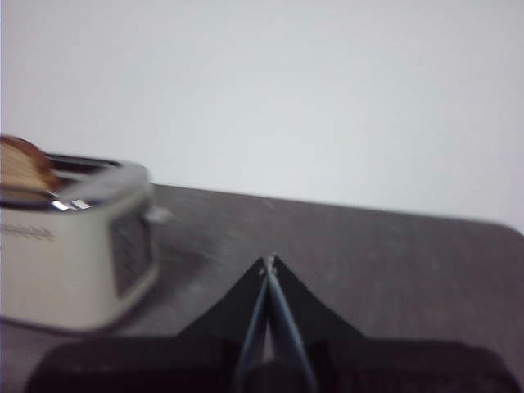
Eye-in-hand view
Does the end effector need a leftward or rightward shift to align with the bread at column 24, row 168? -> left
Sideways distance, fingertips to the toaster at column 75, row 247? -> 19.9cm to the left
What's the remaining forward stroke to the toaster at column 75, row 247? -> ~23.3cm
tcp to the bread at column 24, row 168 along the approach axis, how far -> ~28.4cm
